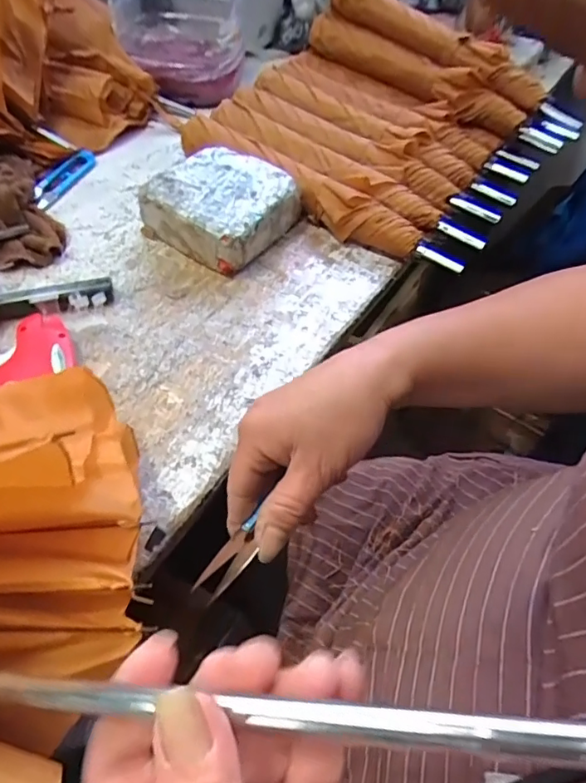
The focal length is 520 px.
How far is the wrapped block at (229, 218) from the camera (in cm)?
51.6
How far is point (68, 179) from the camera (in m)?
0.557
